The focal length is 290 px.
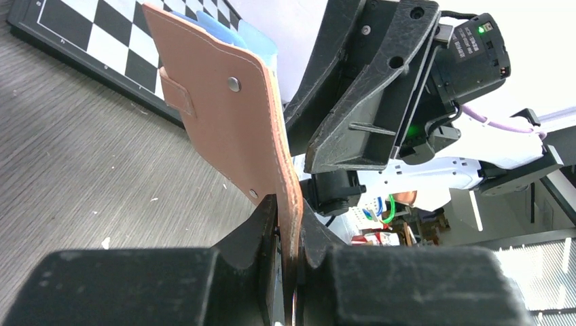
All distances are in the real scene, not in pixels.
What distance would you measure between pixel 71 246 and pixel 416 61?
0.270 m

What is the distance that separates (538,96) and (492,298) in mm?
873

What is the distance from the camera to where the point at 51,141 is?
224 mm

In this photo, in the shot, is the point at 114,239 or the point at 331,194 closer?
the point at 114,239

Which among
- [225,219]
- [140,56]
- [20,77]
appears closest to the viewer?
[20,77]

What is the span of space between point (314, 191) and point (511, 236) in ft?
16.374

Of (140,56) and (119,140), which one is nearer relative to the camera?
(119,140)

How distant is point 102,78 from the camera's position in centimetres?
26.1

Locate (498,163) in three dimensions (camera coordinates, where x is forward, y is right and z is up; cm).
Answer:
(41.3, 29.9, 0.1)

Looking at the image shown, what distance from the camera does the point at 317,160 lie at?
5.35 inches

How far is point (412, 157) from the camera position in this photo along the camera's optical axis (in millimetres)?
310

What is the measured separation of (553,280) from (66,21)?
17.923 ft

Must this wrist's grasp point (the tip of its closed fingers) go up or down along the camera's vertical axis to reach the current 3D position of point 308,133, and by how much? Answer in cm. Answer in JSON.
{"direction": "up", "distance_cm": 3.5}

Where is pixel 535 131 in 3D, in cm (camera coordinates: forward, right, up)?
(40.2, 34.4, 4.5)

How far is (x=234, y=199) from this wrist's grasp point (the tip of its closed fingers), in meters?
0.284

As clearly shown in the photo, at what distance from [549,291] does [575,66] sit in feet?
15.455

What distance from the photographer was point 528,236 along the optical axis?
4.074 m

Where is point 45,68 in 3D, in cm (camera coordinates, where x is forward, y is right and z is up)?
(23.5, -19.7, 7.7)

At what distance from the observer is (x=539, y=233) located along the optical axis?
4.168 m

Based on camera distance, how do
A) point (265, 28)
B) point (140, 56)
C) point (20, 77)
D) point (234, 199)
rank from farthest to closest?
point (265, 28), point (234, 199), point (140, 56), point (20, 77)

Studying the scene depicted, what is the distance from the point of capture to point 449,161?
1.511ft

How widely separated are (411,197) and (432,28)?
54.5 cm

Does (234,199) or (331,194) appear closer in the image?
(234,199)

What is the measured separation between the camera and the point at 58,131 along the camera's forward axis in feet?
0.754

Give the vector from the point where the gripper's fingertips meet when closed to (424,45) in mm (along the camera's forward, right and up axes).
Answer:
(21, 83, 87)

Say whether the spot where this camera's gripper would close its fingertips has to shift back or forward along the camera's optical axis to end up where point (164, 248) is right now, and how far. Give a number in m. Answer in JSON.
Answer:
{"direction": "back", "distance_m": 0.115}

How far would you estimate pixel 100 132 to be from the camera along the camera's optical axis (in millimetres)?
263
